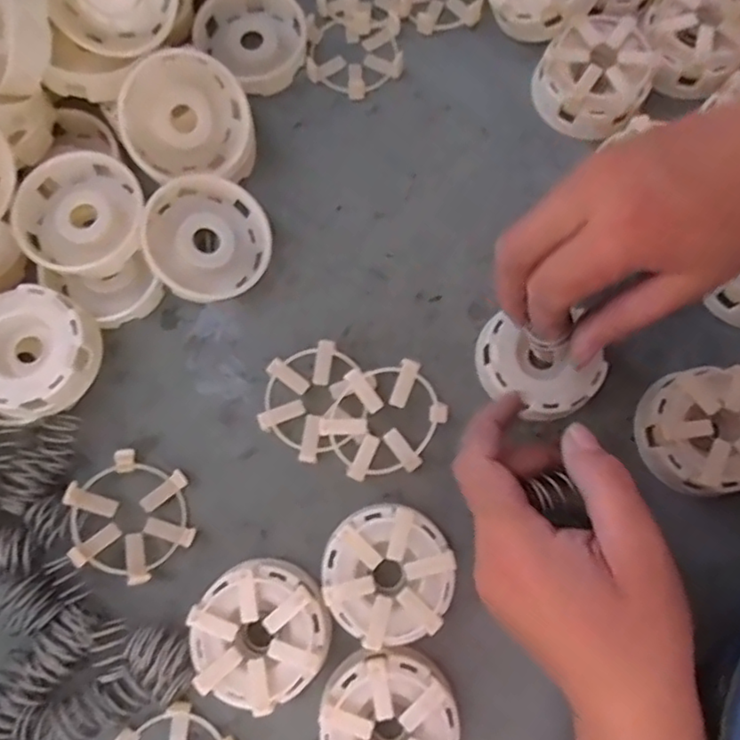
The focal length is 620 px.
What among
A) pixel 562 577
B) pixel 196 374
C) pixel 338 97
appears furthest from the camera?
pixel 338 97

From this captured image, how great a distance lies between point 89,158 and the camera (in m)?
0.340

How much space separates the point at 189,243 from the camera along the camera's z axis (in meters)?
0.336

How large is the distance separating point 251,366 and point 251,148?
0.421ft

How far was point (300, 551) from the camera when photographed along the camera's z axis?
0.327 metres

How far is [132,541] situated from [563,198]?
0.264 meters

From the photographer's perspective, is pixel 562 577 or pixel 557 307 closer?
pixel 562 577

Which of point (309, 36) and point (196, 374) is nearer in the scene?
point (196, 374)

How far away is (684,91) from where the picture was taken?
37.3cm

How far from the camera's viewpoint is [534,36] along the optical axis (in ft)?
1.253

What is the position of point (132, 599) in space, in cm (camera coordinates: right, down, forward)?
(-12.2, 11.8, 31.5)

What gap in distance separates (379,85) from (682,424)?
267 mm

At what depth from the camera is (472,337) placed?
348mm

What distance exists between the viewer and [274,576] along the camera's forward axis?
12.00 inches

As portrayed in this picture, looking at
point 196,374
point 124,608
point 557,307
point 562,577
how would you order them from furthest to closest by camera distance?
point 196,374
point 124,608
point 557,307
point 562,577

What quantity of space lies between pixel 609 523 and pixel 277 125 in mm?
294

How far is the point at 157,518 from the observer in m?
0.323

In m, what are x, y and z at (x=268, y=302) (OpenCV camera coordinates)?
(-0.059, -0.039, 0.357)

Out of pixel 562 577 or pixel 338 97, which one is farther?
pixel 338 97

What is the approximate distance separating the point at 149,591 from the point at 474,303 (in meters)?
0.233

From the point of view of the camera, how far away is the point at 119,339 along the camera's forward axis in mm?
352

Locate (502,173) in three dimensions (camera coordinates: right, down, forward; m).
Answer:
(0.079, -0.117, 0.368)

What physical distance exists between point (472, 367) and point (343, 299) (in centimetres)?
8.4
